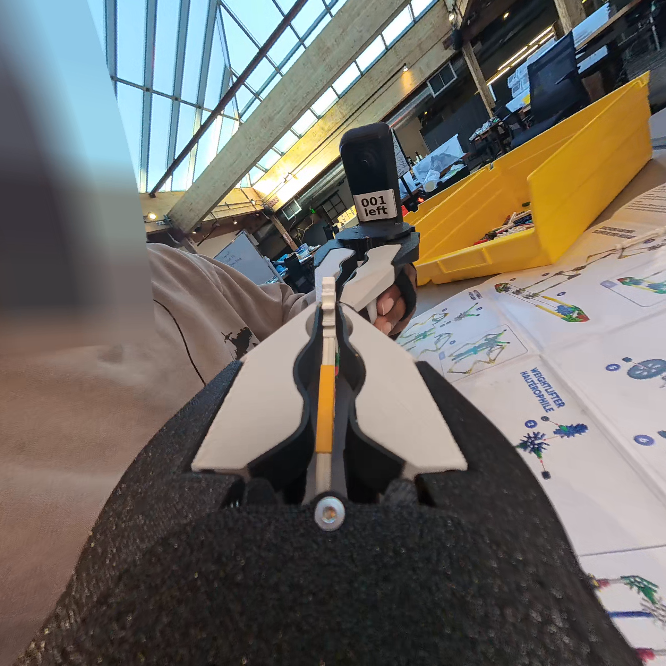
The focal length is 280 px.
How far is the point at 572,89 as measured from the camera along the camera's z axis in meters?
2.55

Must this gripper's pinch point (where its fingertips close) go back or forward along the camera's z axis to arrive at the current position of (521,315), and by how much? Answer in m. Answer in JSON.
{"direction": "forward", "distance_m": 0.120}

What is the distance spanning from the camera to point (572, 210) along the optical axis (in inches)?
12.20

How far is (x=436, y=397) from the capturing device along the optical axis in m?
0.08

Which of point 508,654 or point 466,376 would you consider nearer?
point 508,654

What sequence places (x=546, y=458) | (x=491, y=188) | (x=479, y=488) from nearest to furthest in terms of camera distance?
1. (x=479, y=488)
2. (x=546, y=458)
3. (x=491, y=188)

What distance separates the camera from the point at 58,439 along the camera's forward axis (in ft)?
0.66

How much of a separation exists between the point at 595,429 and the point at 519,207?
0.54 m

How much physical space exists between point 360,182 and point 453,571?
278mm

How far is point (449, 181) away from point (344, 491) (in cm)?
269.3

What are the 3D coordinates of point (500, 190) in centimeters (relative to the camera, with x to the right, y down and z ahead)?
(31.9, -27.1, 53.4)

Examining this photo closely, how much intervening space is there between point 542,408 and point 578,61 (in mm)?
4119

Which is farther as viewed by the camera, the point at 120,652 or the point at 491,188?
the point at 491,188

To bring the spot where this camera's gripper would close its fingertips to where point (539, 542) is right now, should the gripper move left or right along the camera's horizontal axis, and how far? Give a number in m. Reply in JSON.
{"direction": "right", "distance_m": 0.038}

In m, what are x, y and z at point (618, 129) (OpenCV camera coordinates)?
(0.340, -0.242, 0.332)

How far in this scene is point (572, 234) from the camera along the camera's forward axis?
31.7 cm

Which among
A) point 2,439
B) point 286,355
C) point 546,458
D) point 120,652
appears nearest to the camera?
point 120,652

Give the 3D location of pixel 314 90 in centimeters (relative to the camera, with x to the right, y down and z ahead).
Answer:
(-29.5, -392.9, 452.4)

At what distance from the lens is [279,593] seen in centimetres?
4.2

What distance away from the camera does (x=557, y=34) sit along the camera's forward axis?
190.52 inches

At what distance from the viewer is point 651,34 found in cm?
411.3

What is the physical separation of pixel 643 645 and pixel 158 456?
6.45 inches

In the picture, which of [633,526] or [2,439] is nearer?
[633,526]

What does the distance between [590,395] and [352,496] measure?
169mm

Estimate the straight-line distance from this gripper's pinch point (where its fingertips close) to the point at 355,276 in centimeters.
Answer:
5.3

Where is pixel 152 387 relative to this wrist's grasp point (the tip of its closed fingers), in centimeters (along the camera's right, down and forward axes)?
(-17.3, 6.7, 11.5)

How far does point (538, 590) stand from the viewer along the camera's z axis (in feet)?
0.14
